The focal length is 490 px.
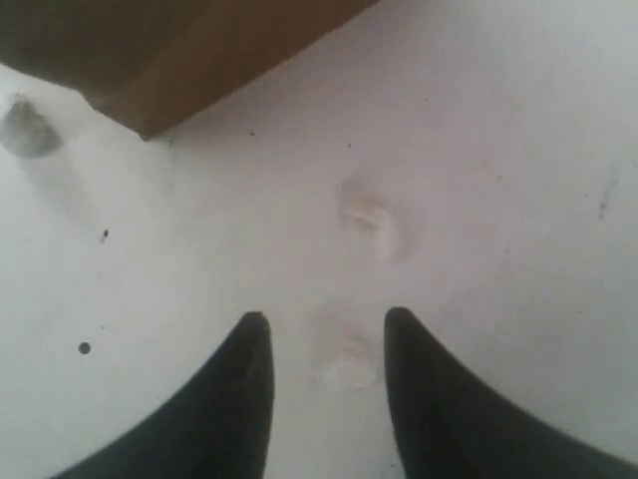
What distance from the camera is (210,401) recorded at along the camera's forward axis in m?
0.079

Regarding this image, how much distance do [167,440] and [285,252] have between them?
0.121 m

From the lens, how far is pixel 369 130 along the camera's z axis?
0.193 m

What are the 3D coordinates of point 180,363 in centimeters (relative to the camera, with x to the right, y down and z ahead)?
(-5.1, 5.4, 18.3)

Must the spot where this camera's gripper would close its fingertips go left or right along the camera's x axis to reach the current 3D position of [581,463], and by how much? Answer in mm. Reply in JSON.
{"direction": "right", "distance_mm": 29}

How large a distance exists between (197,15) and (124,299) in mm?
110

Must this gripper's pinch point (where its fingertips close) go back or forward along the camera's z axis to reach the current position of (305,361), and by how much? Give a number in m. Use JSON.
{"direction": "forward", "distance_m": 0.066}

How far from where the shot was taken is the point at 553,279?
0.638ft

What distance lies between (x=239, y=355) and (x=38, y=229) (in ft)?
0.414

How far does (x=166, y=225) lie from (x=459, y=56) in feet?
0.433

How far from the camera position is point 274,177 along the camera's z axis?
0.189 metres

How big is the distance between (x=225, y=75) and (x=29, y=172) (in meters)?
0.083

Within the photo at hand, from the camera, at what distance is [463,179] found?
194mm

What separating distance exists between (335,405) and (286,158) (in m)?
0.096

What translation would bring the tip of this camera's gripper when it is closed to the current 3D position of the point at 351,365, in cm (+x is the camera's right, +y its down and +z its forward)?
(1.1, 2.2, 6.7)

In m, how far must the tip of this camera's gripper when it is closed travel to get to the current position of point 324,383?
0.072

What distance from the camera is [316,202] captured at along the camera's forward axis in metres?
0.190

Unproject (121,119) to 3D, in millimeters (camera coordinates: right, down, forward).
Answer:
(-60, -31, 152)

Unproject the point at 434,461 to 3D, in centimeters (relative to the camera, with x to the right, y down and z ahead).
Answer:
(1.7, 3.6, 7.3)

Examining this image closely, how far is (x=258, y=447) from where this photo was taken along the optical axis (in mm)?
98

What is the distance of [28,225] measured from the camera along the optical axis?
0.597 feet

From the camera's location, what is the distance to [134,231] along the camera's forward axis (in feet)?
0.605
